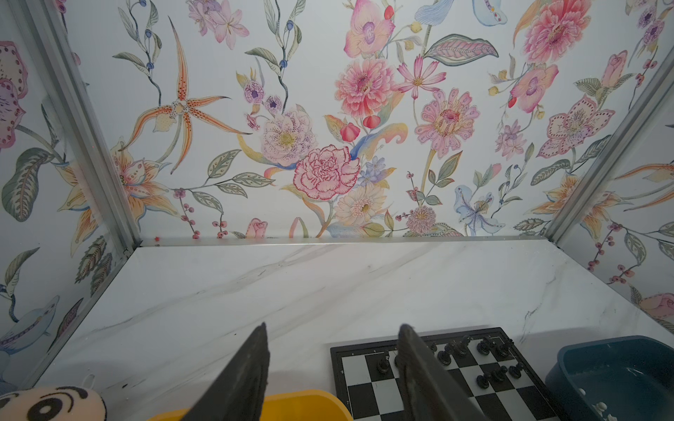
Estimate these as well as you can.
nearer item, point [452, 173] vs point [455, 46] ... point [455, 46]
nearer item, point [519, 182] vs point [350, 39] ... point [350, 39]
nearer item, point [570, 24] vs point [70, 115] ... point [70, 115]
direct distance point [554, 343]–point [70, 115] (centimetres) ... 92.9
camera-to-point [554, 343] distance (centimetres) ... 44.1
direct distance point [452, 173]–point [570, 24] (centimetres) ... 34.7
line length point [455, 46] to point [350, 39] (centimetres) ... 21.6
